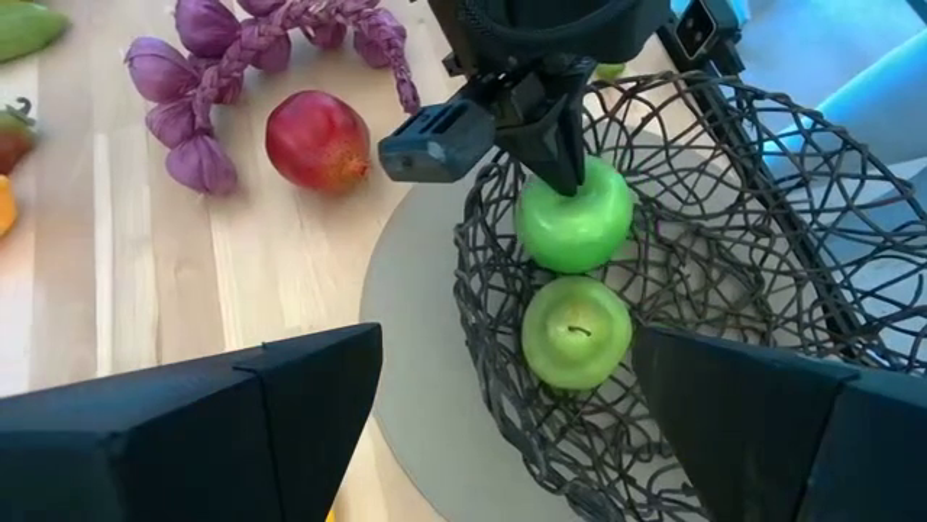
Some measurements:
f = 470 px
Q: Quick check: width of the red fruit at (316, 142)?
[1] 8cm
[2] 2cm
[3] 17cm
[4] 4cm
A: 1
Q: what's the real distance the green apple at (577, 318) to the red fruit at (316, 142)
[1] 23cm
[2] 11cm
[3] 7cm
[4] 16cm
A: 1
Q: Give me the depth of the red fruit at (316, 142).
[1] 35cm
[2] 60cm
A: 1
